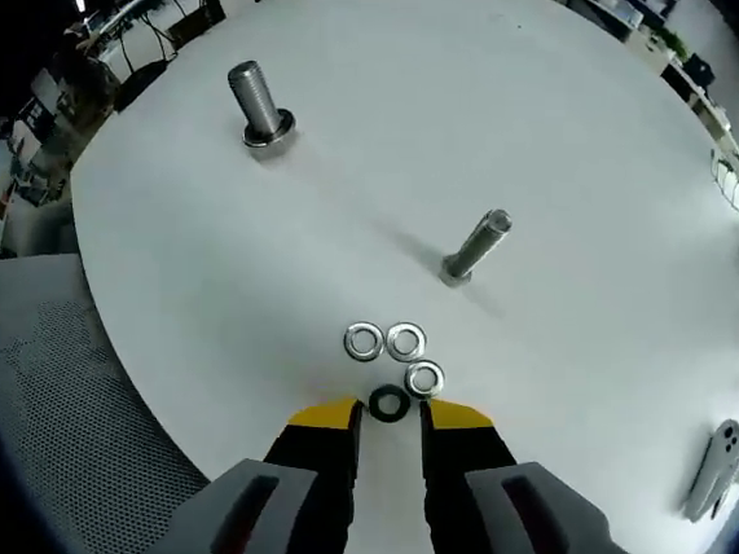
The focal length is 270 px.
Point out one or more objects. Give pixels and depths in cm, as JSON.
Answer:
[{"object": "thicker bolt", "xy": [256, 105], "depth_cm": 12.4}, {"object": "white tabletop", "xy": [488, 87], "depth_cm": 17.8}, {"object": "dark washer", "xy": [388, 403], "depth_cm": 12.2}, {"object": "slim threaded stud", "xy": [475, 247], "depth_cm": 9.9}]

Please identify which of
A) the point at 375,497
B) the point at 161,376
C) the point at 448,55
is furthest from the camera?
the point at 448,55

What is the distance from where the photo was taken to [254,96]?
0.118 meters

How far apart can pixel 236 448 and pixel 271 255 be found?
0.369 ft

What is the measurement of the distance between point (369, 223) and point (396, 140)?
0.210ft

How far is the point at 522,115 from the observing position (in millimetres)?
168

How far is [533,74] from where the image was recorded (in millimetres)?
188

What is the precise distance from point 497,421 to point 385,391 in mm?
62

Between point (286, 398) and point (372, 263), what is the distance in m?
0.082

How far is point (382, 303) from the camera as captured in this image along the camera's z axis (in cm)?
13.5

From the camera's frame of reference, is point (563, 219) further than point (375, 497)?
Yes

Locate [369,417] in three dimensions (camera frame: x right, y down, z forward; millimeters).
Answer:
(0, 68, 121)

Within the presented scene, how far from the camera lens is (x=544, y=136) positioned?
0.162 metres

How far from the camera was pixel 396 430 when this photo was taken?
0.118 metres

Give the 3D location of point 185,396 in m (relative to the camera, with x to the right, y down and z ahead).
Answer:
(-0.111, 0.071, 0.126)

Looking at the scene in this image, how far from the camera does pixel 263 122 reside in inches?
5.42

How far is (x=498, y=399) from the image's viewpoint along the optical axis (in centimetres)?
11.9
